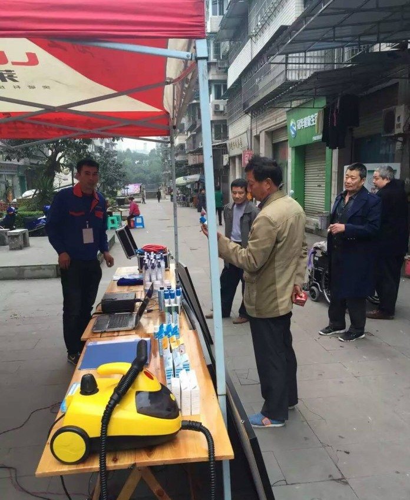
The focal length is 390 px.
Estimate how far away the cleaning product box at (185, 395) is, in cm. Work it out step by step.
Opposite edges: (184, 369), (186, 416)
True size ≈ 21.7 cm
Size in the image = √((186 - 184)² + (416 - 369)²) = 47 px
Distance = focal length × true size / size in the image = 390 × 21.7 / 47 = 180.1 cm
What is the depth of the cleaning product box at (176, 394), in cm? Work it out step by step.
Opposite edges: (178, 377), (180, 409)
True size ≈ 14.7 cm
Size in the image = √((180 - 178)² + (409 - 377)²) = 32 px
Distance = focal length × true size / size in the image = 390 × 14.7 / 32 = 179.2 cm
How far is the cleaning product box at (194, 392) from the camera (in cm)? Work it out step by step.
Opposite edges: (192, 369), (196, 415)
True size ≈ 21.5 cm
Size in the image = √((196 - 192)² + (415 - 369)²) = 46 px
Distance = focal length × true size / size in the image = 390 × 21.5 / 46 = 182.3 cm
